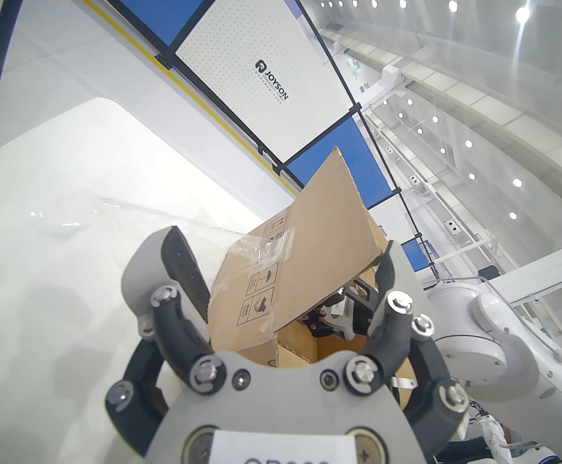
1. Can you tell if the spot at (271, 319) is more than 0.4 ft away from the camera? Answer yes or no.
yes
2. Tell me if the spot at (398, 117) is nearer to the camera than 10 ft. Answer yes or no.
no
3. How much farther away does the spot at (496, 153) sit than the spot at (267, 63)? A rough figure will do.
roughly 13 ft
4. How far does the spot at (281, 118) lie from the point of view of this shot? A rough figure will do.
roughly 7 ft
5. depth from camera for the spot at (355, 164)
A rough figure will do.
roughly 9 ft
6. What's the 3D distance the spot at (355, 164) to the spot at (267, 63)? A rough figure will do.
roughly 5 ft
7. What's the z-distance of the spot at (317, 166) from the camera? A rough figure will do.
roughly 9 ft
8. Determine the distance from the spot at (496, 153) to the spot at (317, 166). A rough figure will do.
roughly 22 ft
